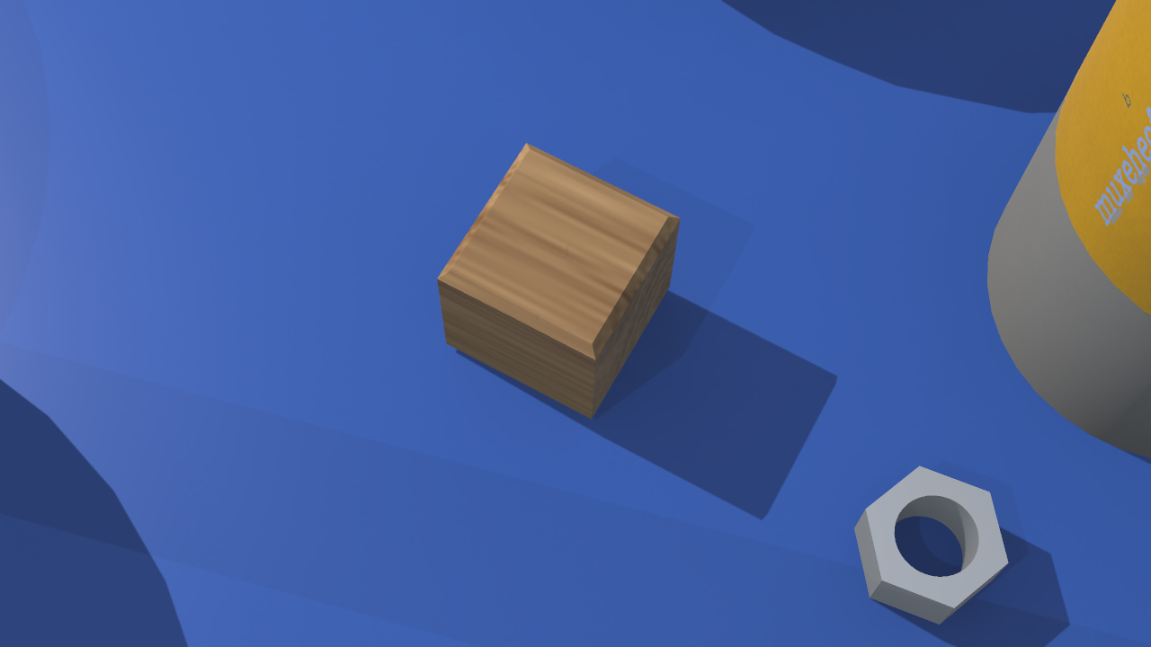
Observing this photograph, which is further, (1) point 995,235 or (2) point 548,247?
(1) point 995,235

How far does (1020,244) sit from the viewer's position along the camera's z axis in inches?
9.89

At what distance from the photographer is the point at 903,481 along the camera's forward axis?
244 millimetres

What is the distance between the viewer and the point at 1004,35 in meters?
0.290

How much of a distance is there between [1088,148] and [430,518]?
11.2cm

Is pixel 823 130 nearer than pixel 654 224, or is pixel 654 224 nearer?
pixel 654 224

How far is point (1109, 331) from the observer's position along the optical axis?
0.234 metres

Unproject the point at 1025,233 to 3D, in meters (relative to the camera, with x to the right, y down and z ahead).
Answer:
(0.069, -0.014, 0.248)

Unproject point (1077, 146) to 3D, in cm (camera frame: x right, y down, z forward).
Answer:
(7.0, -2.4, 22.4)

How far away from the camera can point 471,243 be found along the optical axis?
0.241m

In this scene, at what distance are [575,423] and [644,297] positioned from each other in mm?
24

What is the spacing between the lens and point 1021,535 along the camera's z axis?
9.91 inches

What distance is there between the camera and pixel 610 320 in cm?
23.7

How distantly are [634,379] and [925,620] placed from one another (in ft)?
0.193

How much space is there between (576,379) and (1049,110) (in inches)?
4.04

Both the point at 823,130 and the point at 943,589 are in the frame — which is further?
the point at 823,130

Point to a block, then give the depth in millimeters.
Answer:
[557, 279], 239 millimeters

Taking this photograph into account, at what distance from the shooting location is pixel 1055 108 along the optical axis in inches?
11.19
